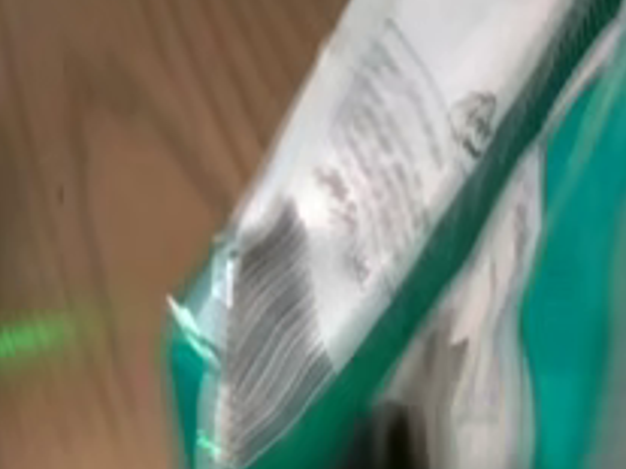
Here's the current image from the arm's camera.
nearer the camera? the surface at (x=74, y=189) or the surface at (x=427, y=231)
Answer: surface at (x=427, y=231)
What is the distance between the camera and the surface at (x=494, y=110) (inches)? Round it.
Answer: 5
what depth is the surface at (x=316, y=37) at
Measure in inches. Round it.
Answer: 7
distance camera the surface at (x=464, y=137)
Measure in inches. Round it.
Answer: 5
